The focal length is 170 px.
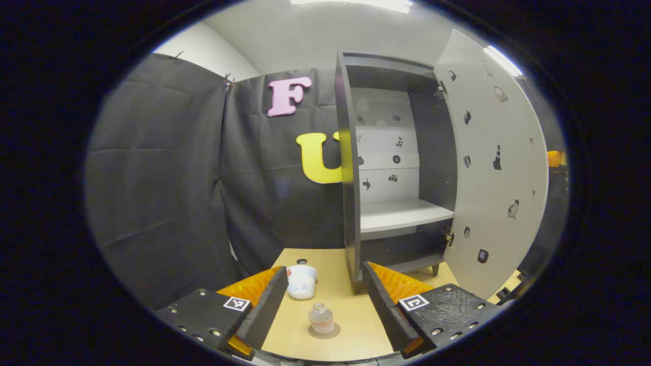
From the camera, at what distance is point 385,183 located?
0.734m

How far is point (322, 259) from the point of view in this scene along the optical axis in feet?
2.708

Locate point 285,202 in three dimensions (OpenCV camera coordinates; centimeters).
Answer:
(-23.0, 10.6, 91.5)

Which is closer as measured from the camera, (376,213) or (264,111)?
(376,213)

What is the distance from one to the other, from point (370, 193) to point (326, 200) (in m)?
0.276

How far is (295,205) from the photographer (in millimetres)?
919

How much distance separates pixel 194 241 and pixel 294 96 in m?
1.147

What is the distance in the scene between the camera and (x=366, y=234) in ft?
2.434

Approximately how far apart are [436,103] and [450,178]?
352mm

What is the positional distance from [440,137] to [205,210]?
1231mm

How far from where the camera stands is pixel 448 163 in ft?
1.597

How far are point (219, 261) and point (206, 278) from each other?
0.168 m

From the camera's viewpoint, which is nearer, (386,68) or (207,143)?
(386,68)

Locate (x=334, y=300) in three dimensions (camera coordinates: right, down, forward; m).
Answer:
(0.039, 0.505, 0.482)

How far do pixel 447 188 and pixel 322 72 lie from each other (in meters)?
1.102

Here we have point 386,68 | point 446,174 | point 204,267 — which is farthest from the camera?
point 204,267

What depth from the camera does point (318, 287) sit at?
0.575 meters

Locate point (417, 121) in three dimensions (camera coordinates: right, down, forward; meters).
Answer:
(0.461, -0.362, 0.654)

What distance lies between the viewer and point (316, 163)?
0.893 metres

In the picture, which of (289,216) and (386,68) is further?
(289,216)

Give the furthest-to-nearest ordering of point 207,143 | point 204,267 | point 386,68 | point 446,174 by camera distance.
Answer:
point 207,143 > point 204,267 > point 446,174 > point 386,68

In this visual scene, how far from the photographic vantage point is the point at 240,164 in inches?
34.88

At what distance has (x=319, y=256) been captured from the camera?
85.9cm
